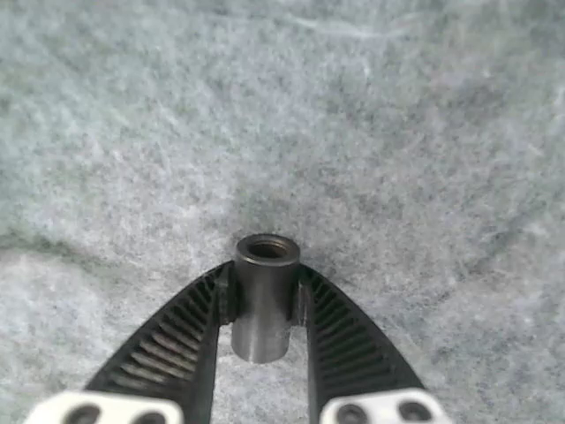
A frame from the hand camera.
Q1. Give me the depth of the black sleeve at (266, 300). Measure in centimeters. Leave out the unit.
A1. 10.8

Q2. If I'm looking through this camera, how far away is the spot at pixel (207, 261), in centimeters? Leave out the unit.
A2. 11.8

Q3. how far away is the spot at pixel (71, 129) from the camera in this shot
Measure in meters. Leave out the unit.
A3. 0.105

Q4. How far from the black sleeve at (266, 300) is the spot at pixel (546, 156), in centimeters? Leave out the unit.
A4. 8.3

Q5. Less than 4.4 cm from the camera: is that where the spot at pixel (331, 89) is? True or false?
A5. False

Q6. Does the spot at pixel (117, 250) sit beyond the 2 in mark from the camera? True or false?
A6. True

